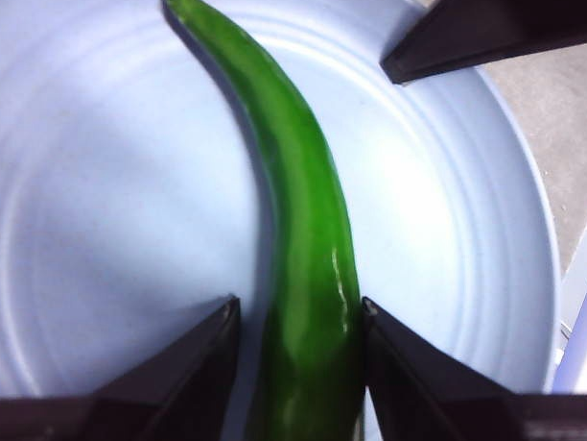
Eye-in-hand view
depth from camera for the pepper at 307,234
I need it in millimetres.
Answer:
128
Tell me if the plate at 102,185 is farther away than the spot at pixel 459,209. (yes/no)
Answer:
No.
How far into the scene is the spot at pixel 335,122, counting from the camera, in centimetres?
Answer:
17.1
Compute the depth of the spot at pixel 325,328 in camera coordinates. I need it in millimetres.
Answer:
119
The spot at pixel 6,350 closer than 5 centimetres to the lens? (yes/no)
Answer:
No.
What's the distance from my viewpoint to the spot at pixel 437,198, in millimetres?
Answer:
179
